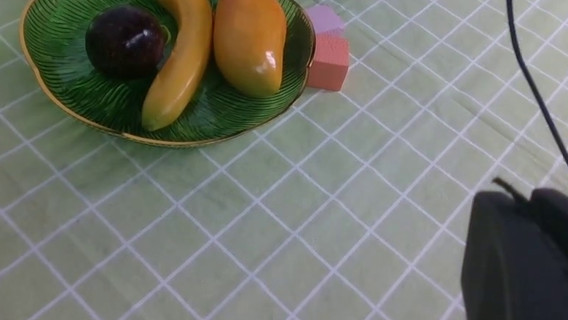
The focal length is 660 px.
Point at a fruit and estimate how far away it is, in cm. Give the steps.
Position in the image: (248, 39)
Edges: (214, 35), (284, 41)
Apparent size = √((284 − 214)² + (41 − 35)²) = 70 px
Physical size ≈ 5.8 cm
Distance = focal length × physical size / apparent size = 660 × 5.8 / 70 = 54.7 cm
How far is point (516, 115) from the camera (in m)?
0.60
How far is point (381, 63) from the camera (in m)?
0.62
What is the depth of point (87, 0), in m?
0.59
